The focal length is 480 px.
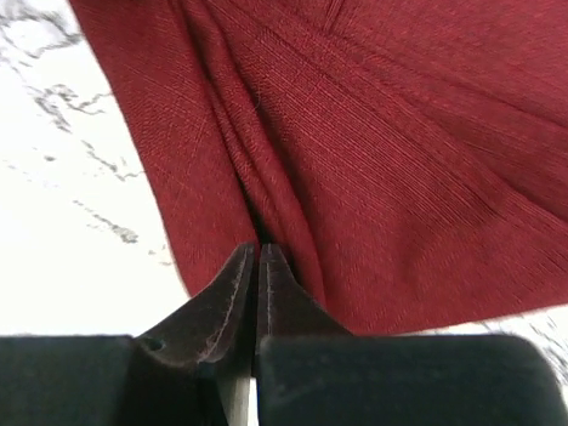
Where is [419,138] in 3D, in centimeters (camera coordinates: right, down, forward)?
(4.6, -2.5, 16.3)

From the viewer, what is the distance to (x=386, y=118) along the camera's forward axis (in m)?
0.16

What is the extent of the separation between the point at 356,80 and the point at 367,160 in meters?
0.03

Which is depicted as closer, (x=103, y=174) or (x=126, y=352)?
(x=126, y=352)

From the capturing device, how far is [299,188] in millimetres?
176

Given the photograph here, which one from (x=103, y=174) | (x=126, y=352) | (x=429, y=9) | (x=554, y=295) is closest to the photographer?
(x=126, y=352)

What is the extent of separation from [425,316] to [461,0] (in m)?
0.11

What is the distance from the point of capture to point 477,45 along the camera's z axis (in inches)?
5.91

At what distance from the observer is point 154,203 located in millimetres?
193

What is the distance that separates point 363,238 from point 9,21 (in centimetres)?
15.8

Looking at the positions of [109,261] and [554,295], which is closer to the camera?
[554,295]

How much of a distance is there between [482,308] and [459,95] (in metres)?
0.08

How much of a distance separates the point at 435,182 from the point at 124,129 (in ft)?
0.39

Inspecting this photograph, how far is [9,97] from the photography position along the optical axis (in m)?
0.19

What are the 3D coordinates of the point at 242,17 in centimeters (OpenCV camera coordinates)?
(-1.4, -6.7, 15.9)

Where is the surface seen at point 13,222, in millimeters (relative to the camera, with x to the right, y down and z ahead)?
(-120, 4, 209)

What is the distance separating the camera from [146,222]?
19.6cm

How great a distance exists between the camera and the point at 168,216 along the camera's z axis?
18.9 cm

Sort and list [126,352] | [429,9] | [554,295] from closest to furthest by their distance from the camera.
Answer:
[126,352], [429,9], [554,295]

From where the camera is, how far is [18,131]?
7.59 inches

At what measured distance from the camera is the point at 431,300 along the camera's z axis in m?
0.18

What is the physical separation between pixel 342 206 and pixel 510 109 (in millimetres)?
65
